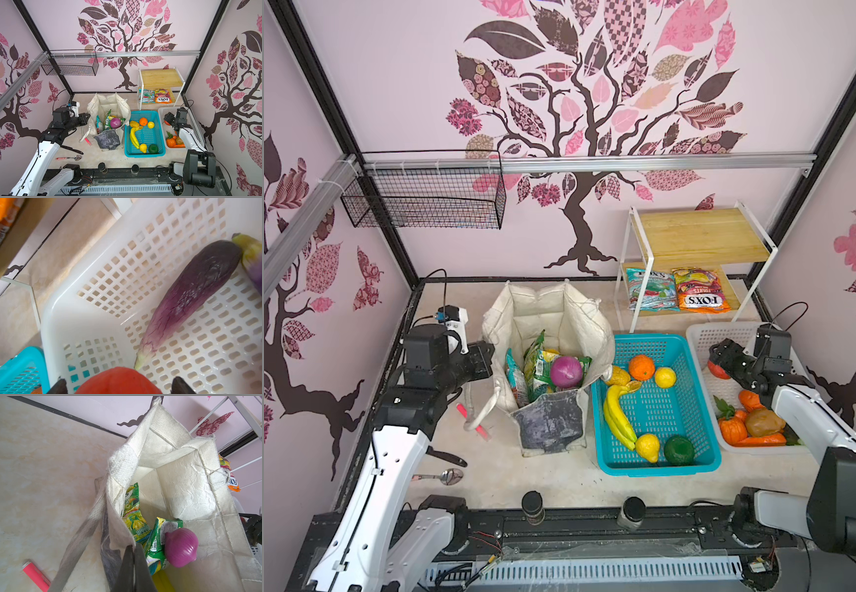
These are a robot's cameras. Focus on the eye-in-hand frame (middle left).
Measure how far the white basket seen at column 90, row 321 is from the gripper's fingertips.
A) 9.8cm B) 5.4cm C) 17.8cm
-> A) 9.8cm
